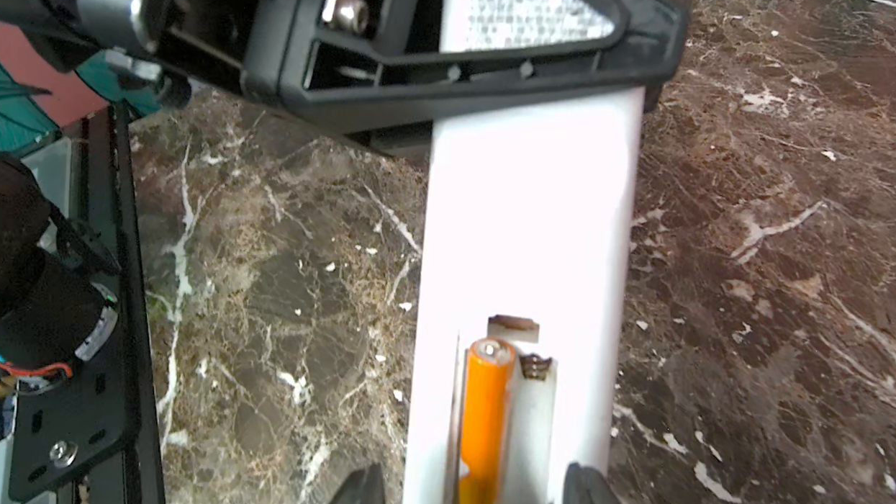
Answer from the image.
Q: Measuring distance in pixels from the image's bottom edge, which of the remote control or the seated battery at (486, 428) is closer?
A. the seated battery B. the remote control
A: A.
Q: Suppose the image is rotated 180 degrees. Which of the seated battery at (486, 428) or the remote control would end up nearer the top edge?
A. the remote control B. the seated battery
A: B.
